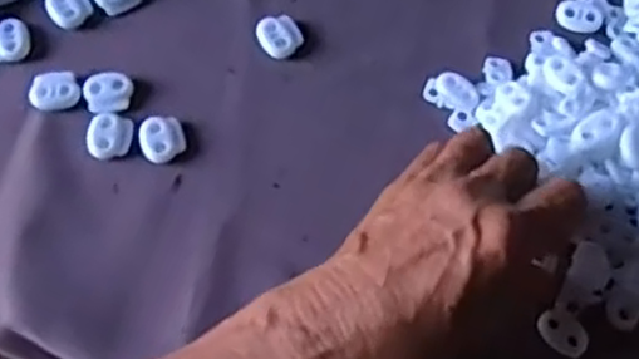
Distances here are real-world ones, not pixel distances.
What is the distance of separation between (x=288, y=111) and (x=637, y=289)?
174 millimetres

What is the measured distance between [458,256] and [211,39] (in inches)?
7.15

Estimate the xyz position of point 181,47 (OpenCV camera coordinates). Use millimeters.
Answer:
(-66, -64, 429)

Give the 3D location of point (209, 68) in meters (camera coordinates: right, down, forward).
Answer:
(-0.052, -0.053, 0.422)

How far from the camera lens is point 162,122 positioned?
41.0cm

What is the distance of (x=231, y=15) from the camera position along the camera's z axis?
43.4cm

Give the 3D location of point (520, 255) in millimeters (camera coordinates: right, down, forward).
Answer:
(75, 28, 329)

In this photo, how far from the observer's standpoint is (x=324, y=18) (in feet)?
1.421

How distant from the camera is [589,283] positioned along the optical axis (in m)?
0.377

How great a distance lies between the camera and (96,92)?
16.39 inches

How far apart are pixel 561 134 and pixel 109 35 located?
0.720 ft

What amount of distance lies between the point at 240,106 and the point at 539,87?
0.455ft

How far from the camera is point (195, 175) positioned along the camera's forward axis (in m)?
0.406

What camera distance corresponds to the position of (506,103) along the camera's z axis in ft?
1.294

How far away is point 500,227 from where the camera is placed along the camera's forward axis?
311mm

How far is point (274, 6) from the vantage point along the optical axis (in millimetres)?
435

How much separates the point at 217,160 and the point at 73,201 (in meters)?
0.066
